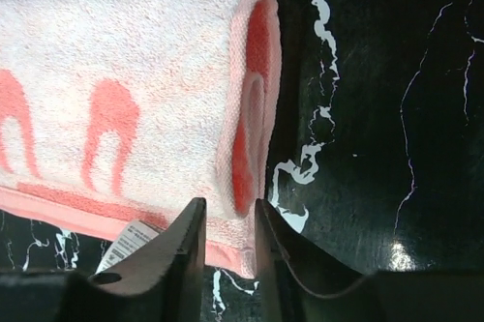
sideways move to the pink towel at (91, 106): 8 cm left.
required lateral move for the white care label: Left.
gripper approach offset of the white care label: 2 cm.
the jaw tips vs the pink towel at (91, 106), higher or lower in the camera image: Lower.
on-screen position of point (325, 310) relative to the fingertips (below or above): Below.
